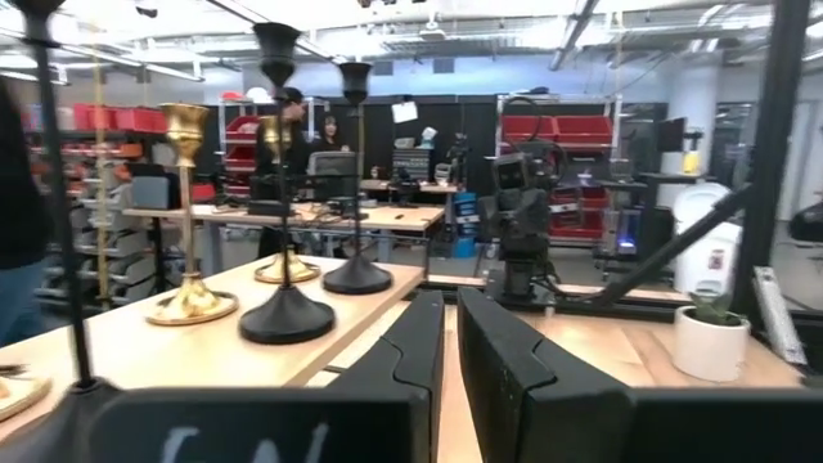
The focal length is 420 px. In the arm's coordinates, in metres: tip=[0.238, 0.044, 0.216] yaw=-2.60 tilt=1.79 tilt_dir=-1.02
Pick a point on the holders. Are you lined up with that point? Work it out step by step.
Holders: at (288, 315)
Where the gripper would land, going straight down: below the picture
Offset right in the picture: about -0.097 m
Offset up in the picture: about 0.171 m
Picture right, in the arm's axes = (cos(yaw), sin(yaw)) = (cos(-2.60), sin(-2.60)) = (-0.857, -0.516)
Picture up, in the arm's axes = (-sin(yaw), cos(yaw)) = (0.516, -0.857)
Move = offset right * picture right + offset up * picture up = -0.097 * (-0.857, -0.516) + 0.171 * (0.516, -0.857) = (0.171, -0.096) m
New position = tip + move = (0.238, 0.044) + (0.171, -0.096) = (0.409, -0.052) m
Distance to move = sqrt(0.171^2 + (-0.096)^2) = 0.196 m
Lined up (within 0.02 m)? 0.196 >= 0.02, so no
